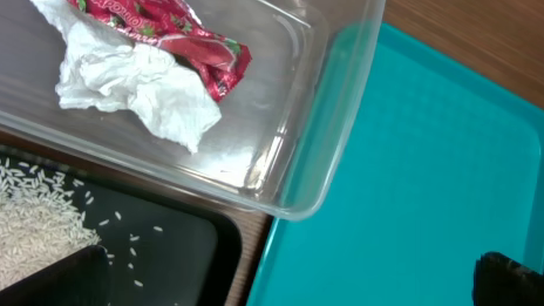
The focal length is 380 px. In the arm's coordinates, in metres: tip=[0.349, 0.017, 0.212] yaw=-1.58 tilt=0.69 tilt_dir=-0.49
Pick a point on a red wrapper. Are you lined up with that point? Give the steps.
Red wrapper: pixel (153, 15)
Spot straight below the gripper: (191, 212)
Offset right in the picture ≈ -0.037 m
Offset up in the picture ≈ 0.138 m
Picture right, in the arm's axes = (cos(yaw), sin(yaw)) = (cos(-1.58), sin(-1.58)) = (-0.009, -1.000)
Picture up, in the arm's axes = (-sin(yaw), cos(yaw)) = (1.000, -0.009)
Move = offset right × picture right + offset up × picture up = -0.037 × (-0.009, -1.000) + 0.138 × (1.000, -0.009) = (0.138, 0.036) m
Target = tip + move = (0.349, 0.017) + (0.138, 0.036) = (0.487, 0.053) m
Distance to move = √(0.138² + 0.036²) = 0.143 m
Lined up (within 0.02 m)? 0.143 ≥ 0.02, so no
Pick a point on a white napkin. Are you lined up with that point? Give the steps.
White napkin: pixel (129, 90)
Spot straight below the gripper: (191, 212)
Offset right in the picture ≈ -0.050 m
Offset up in the picture ≈ 0.085 m
Picture right, in the arm's axes = (cos(yaw), sin(yaw)) = (cos(-1.58), sin(-1.58)) = (-0.009, -1.000)
Picture up, in the arm's axes = (-sin(yaw), cos(yaw)) = (1.000, -0.009)
Move = offset right × picture right + offset up × picture up = -0.050 × (-0.009, -1.000) + 0.085 × (1.000, -0.009) = (0.085, 0.049) m
Target = tip + move = (0.349, 0.017) + (0.085, 0.049) = (0.434, 0.066) m
Distance to move = √(0.085² + 0.049²) = 0.098 m
Lined up (within 0.02 m)? 0.098 ≥ 0.02, so no
